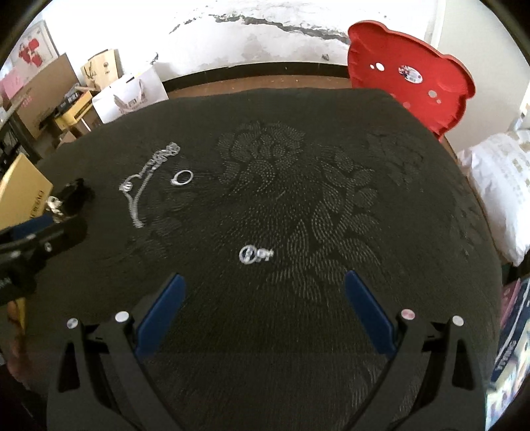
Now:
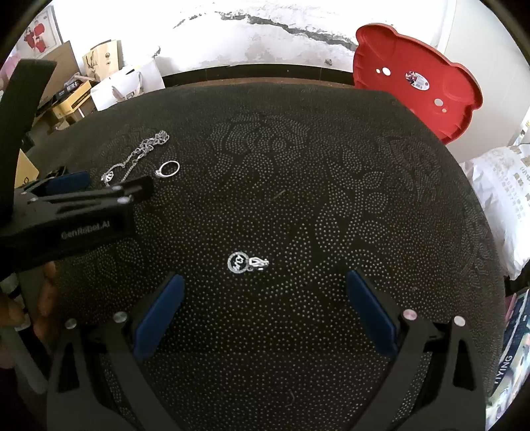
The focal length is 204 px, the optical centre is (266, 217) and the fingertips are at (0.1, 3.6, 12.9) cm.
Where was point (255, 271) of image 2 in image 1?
[262, 261]
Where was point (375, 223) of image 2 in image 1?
[365, 216]
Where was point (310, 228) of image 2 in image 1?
[307, 223]
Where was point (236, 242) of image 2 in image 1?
[245, 237]
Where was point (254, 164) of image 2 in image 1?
[257, 169]
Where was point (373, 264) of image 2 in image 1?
[363, 252]
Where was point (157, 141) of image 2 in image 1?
[169, 152]
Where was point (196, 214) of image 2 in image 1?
[211, 215]
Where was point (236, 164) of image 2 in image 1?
[242, 170]
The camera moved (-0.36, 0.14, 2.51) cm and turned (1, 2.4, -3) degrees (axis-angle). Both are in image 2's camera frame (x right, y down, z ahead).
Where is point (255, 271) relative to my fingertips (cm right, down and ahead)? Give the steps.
In image 1: (262, 261)
Lens distortion: small
Without the rotation = (262, 261) rotated by (-1, -2.4, 3) degrees = (251, 264)
Shift in y = 264 - 271 = -7 px, too small to triangulate
Estimated depth ≈ 11.7 cm
Right of the camera = (x - centre x) * depth / focal length = (255 - 266) * 11.7 / 204 = -0.6 cm
Down from the camera = (y - centre y) * depth / focal length = (271 - 217) * 11.7 / 204 = 3.1 cm
From the fingertips = (right, down, depth) - fingertips = (-0.6, 3.1, 11.7) - (0.1, 3.6, 12.9) = (-0.7, -0.5, -1.2) cm
Between the fingers? yes
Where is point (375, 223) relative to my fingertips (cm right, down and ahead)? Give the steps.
In image 1: (365, 216)
Lens distortion: too large to triangulate
Estimated depth ≈ 13.1 cm
Right of the camera ≈ 7.9 cm
Down from the camera ≈ 0.5 cm
From the fingertips = (right, down, depth) - fingertips = (7.9, 0.5, 13.1) - (0.1, 3.6, 12.9) = (7.8, -3.1, 0.2) cm
Between the fingers? no
